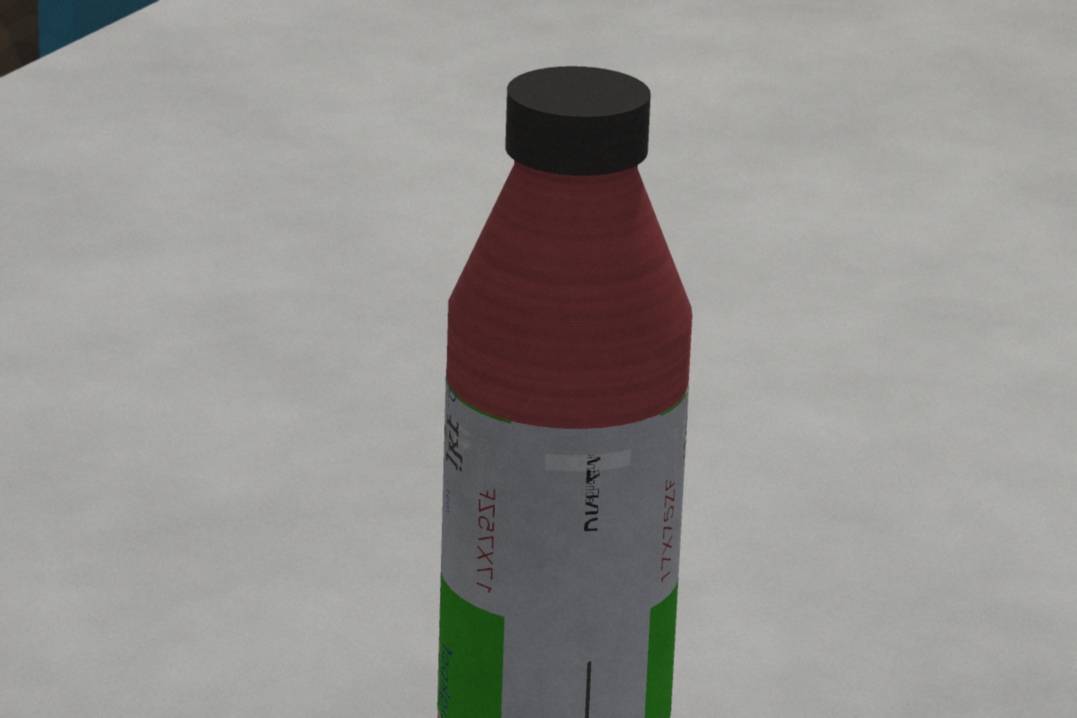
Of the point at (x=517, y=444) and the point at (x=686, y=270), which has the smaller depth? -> When the point at (x=517, y=444) and the point at (x=686, y=270) are compared by distance to the camera, the closer is the point at (x=517, y=444).
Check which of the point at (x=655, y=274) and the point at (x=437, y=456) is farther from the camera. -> When the point at (x=655, y=274) and the point at (x=437, y=456) are compared by camera distance, the farther is the point at (x=437, y=456).
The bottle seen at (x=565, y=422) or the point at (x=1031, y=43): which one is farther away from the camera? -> Looking at the bottle seen at (x=565, y=422) and the point at (x=1031, y=43), the one further back is the point at (x=1031, y=43).
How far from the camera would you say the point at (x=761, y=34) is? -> The point at (x=761, y=34) lies at roughly 131.7 centimeters from the camera.
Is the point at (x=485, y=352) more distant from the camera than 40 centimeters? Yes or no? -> yes
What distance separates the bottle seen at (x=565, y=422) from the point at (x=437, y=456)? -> The bottle seen at (x=565, y=422) and the point at (x=437, y=456) sit about 21.0 centimeters from each other.
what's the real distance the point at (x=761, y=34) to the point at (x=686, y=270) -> The direct distance between the point at (x=761, y=34) and the point at (x=686, y=270) works out to 21.1 centimeters.
